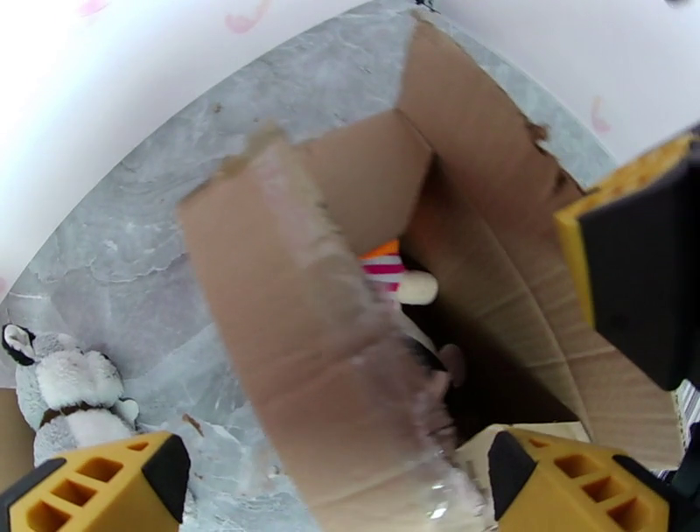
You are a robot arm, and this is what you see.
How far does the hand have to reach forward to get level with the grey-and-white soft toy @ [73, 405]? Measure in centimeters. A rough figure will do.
10 centimeters.
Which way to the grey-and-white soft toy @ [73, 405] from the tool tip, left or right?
Left.
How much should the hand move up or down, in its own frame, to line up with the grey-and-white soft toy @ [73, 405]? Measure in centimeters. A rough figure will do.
Down: 12 centimeters.
